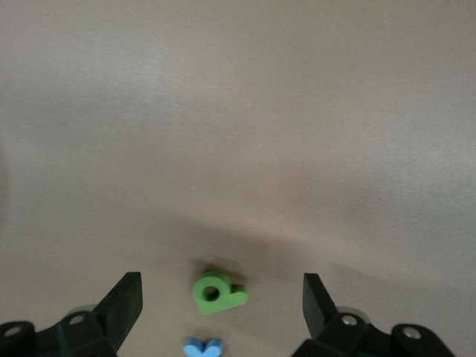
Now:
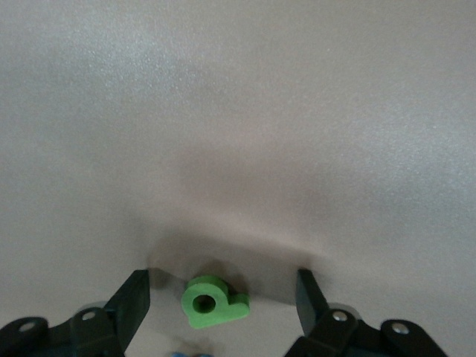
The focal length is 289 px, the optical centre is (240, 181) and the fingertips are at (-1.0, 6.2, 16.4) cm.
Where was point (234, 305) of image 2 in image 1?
[234, 294]
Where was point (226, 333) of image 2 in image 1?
[231, 319]
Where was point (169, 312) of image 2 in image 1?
[182, 300]
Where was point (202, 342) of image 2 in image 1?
[212, 327]
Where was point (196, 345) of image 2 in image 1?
[207, 330]
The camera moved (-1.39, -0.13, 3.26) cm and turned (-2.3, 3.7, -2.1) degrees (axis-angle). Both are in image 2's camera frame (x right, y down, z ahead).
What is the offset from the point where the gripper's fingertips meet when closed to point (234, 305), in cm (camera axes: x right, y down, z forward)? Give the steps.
Match in image 1: (234, 294)
Lens distortion: small
With the camera's turn undone = (234, 294) rotated by (2.3, -3.7, 2.1) degrees = (212, 281)
Parallax in y = 281 − 305 = -24 px
Pixels from centre = 281 − 181 = 100 px
Depth = (focal length × move down − pixels from centre × move ahead) / parallax = (289 × (-0.13) − 100 × 3.26) / (-24) = (-37.57 − 326) / (-24) = -363.57 / (-24) = 15.1 cm
Right of the camera = (x − centre x) × depth / focal length = (234 − 240) × 15.1 / 289 = -0.3 cm
Down from the camera = (y − centre y) × depth / focal length = (305 − 181) × 15.1 / 289 = 6.5 cm
Offset = (right, down, depth) − fingertips = (-0.3, 6.5, 15.1) − (-1.0, 6.2, 16.4) = (0.7, 0.3, -1.3) cm
Between the fingers? yes
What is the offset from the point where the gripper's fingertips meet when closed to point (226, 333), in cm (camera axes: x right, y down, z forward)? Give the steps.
Match in image 1: (231, 319)
Lens distortion: small
With the camera's turn undone = (231, 319) rotated by (2.3, -3.7, 2.1) degrees = (208, 305)
Parallax in y = 305 − 333 = -28 px
Pixels from centre = 305 − 181 = 124 px
Depth = (focal length × move down − pixels from centre × move ahead) / parallax = (289 × (-0.13) − 124 × 3.26) / (-28) = (-37.57 − 404.24) / (-28) = -441.81 / (-28) = 15.8 cm
Right of the camera = (x − centre x) × depth / focal length = (226 − 240) × 15.8 / 289 = -0.8 cm
Down from the camera = (y − centre y) × depth / focal length = (333 − 181) × 15.8 / 289 = 8.3 cm
Offset = (right, down, depth) − fingertips = (-0.8, 8.3, 15.8) − (-1.0, 6.2, 16.4) = (0.2, 2.1, -0.6) cm
Between the fingers? no
